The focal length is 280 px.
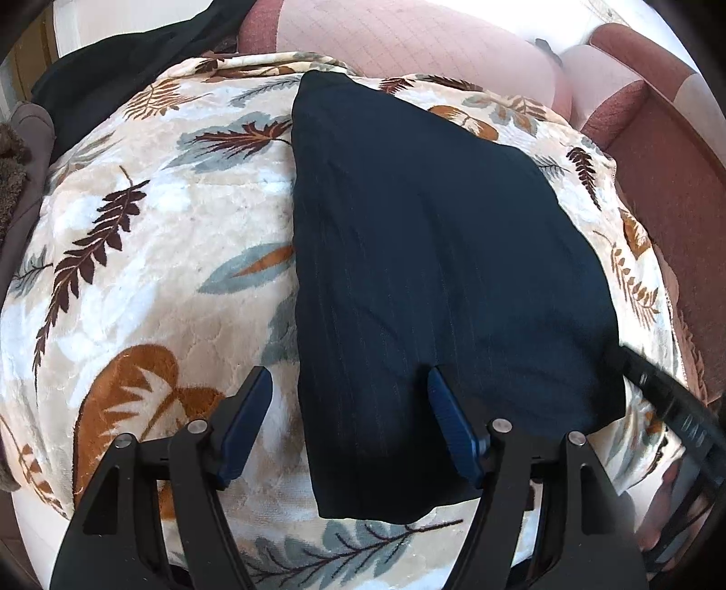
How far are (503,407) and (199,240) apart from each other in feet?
0.659

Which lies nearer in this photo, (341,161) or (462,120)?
(341,161)

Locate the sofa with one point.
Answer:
(672, 191)

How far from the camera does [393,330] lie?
0.124m

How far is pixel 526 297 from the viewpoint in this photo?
0.483ft

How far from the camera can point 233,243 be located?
0.531 feet

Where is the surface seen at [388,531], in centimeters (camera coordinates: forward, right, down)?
(10.4, 1.7, 11.6)

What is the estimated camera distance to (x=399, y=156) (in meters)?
0.183

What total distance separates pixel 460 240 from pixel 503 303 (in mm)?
46

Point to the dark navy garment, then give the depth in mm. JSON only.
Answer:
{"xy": [435, 281], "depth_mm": 143}

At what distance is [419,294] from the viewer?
137 mm

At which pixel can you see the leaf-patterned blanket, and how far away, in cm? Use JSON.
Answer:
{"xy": [150, 254], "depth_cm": 14.7}

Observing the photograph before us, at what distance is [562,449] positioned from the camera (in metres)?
0.058

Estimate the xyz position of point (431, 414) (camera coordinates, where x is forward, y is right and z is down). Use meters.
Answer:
(0.112, 0.034, 0.050)

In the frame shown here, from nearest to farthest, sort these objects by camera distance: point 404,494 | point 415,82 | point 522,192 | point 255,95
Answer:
point 404,494, point 522,192, point 255,95, point 415,82

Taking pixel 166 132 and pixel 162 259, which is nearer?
pixel 162 259

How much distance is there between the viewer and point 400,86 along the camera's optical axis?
1.222 ft

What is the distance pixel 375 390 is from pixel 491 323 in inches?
2.91

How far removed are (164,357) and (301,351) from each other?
80 mm

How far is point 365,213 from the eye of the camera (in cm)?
15.4
